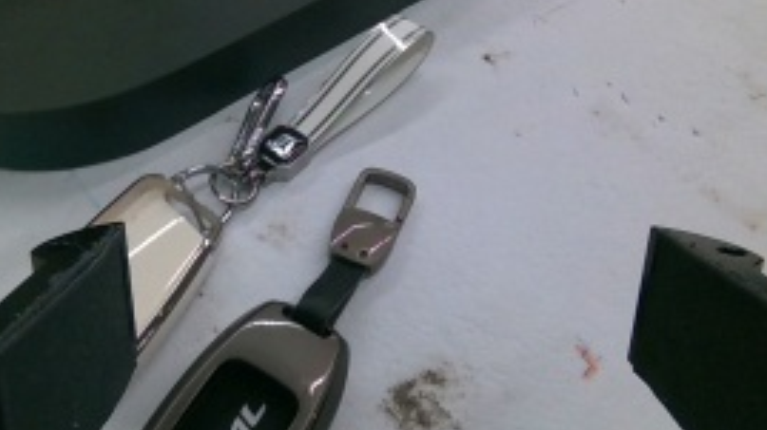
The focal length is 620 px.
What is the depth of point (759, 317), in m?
0.07
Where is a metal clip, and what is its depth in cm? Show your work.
Position in the image: (360, 232)
Edge pixels: (346, 205), (398, 229)
Size in pixels = √((398 − 346)² + (229 − 205)²) = 57 px
True size ≈ 1.9 cm
Depth = focal length × true size / size in pixels = 620 × 1.9 / 57 = 20.7 cm
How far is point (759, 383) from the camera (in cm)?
7.3
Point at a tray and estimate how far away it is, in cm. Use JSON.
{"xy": [64, 15], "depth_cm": 26.6}
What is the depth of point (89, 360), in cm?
8.3
